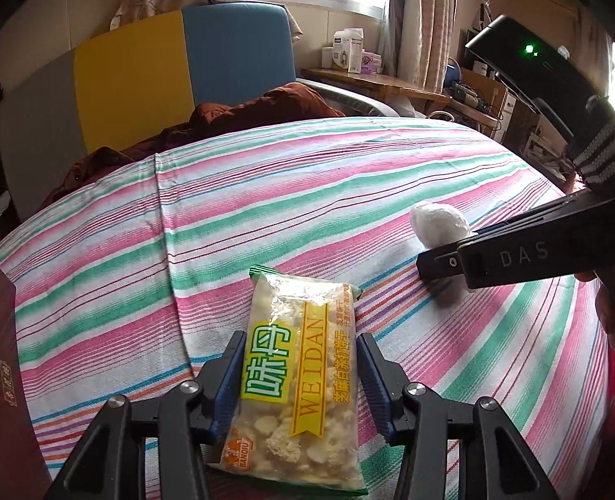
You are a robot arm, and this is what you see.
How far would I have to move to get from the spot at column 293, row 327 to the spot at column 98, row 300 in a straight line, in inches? 5.3 inches
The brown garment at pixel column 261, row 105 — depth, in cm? 41.1 centimetres
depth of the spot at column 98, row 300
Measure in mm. 126 millimetres
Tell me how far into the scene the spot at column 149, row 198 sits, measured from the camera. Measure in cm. 20.9 centimetres
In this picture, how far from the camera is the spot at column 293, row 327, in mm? 105 millimetres
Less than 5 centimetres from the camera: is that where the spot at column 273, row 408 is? no
